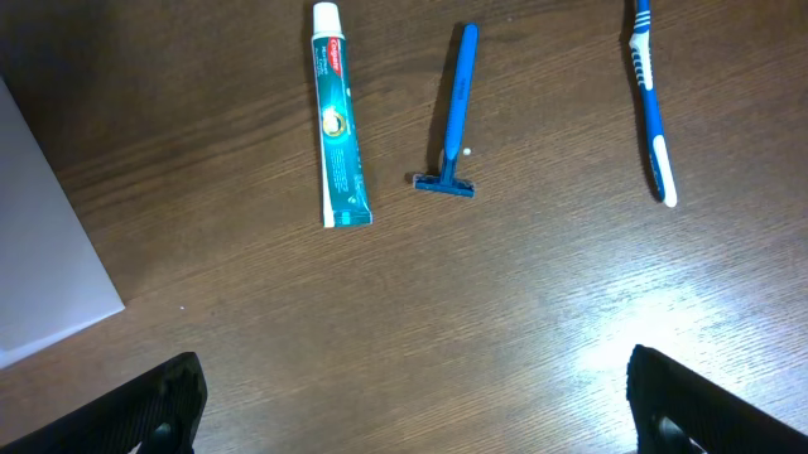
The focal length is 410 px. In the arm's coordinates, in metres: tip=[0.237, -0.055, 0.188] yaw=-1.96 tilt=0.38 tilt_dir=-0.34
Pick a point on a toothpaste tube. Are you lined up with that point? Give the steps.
Toothpaste tube: pixel (346, 206)
Going straight down, the gripper lands at: (407, 261)
Gap right in the picture: about -0.041 m
Gap up in the picture: about 0.040 m
Picture right, in the arm's axes = (cos(yaw), sin(yaw)) = (cos(-1.96), sin(-1.96)) = (-0.379, -0.925)
Picture up, in the arm's axes = (-sin(yaw), cos(yaw)) = (0.925, -0.379)
Move = gap right * picture right + gap up * picture up = -0.041 * (-0.379, -0.925) + 0.040 * (0.925, -0.379) = (0.053, 0.023) m
Target = tip + move = (0.237, -0.055) + (0.053, 0.023) = (0.290, -0.032) m
Length of the move = sqrt(0.053^2 + 0.023^2) = 0.058 m
Lined up (within 0.02 m)? 0.058 >= 0.02, so no
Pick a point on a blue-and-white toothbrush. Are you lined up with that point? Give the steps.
Blue-and-white toothbrush: pixel (640, 38)
Going straight down, the gripper lands at: (407, 261)
Gap right in the picture: about 0.154 m
Gap up in the picture: about 0.153 m
Picture right, in the arm's axes = (cos(yaw), sin(yaw)) = (cos(-1.96), sin(-1.96)) = (-0.379, -0.925)
Picture up, in the arm's axes = (-sin(yaw), cos(yaw)) = (0.925, -0.379)
Move = gap right * picture right + gap up * picture up = 0.154 * (-0.379, -0.925) + 0.153 * (0.925, -0.379) = (0.083, -0.200) m
Target = tip + move = (0.237, -0.055) + (0.083, -0.200) = (0.320, -0.255) m
Length of the move = sqrt(0.083^2 + (-0.200)^2) = 0.217 m
Lined up (within 0.02 m)? 0.217 >= 0.02, so no
